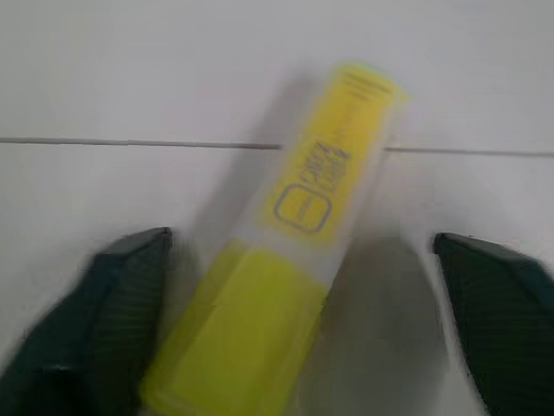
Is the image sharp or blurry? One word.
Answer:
Blurry
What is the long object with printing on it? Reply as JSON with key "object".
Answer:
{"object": "yellow stick-shaped item, possibly a highlighter"}
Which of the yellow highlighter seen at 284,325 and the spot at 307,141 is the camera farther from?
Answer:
I think the spot at 307,141.
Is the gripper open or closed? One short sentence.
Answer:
The gripper is open.
